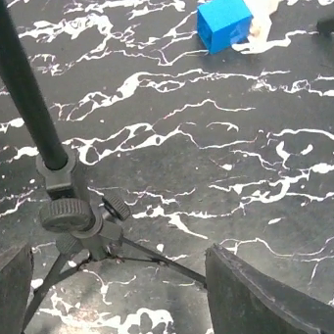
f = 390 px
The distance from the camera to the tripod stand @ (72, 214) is 18 centimeters.
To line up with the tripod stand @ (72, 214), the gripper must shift left.
